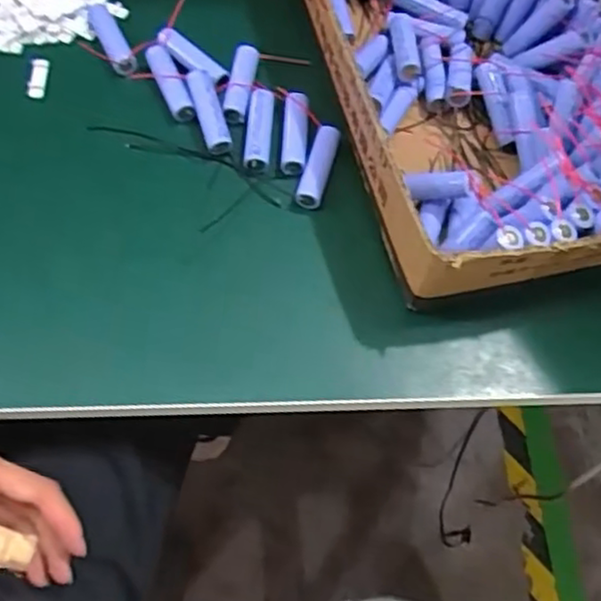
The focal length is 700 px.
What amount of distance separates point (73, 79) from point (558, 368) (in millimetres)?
424

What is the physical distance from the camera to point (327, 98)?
1.771 feet

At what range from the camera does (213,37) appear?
0.577 m

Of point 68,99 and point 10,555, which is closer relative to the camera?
point 10,555

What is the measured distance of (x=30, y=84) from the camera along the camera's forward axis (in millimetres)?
545

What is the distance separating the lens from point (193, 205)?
20.12 inches

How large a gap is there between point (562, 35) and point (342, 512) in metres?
0.809

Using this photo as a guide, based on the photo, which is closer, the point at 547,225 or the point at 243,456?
the point at 547,225

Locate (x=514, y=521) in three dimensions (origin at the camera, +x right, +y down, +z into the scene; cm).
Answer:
(34.9, 36.0, 114.0)

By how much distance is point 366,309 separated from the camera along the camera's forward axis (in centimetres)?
48.2

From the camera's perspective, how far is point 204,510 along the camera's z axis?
1.126 meters

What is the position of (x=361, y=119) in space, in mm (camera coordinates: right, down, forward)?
(42, -123, 473)

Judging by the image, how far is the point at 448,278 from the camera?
42.6 centimetres

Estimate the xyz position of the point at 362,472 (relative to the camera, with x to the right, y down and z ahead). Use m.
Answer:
(0.101, 0.279, 1.135)

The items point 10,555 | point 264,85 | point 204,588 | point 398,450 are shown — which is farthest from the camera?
point 398,450

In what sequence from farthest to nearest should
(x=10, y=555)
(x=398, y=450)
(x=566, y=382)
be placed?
(x=398, y=450), (x=566, y=382), (x=10, y=555)

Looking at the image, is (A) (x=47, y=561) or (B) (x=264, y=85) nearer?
(A) (x=47, y=561)

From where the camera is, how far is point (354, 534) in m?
1.105

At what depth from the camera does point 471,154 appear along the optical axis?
0.539 meters

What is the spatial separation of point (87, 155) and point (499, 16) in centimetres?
34.5

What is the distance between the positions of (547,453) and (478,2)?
878 millimetres

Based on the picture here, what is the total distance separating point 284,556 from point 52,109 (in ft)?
2.619

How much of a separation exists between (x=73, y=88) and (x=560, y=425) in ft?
3.249
